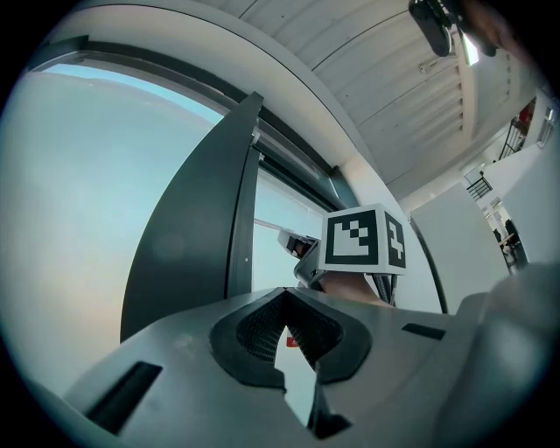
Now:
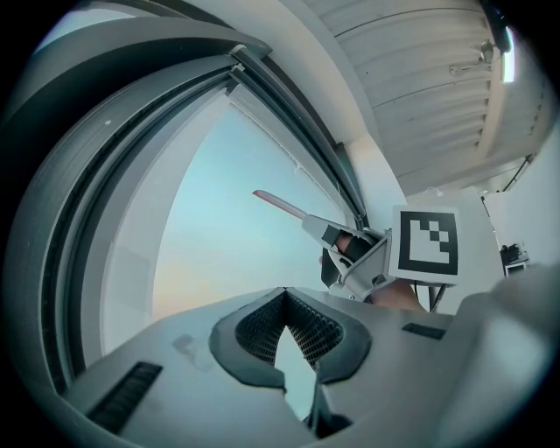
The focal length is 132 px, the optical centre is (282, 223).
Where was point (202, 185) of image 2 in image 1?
[261, 254]
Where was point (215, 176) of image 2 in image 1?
[265, 245]
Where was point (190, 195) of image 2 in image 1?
[258, 263]
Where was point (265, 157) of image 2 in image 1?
[287, 216]
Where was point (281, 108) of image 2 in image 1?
[292, 179]
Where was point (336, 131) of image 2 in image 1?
[329, 157]
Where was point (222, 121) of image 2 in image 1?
[255, 198]
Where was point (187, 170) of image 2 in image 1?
[251, 247]
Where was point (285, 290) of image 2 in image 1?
on the gripper
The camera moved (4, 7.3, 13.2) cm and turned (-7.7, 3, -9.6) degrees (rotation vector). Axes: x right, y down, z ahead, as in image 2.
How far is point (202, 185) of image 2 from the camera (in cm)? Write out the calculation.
In image 1: (261, 254)
Lens distortion: too large to triangulate
Depth by eye: about 16.2 cm
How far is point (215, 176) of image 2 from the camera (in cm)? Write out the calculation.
In image 1: (265, 245)
Lens distortion: too large to triangulate
Depth by eye: about 18.1 cm
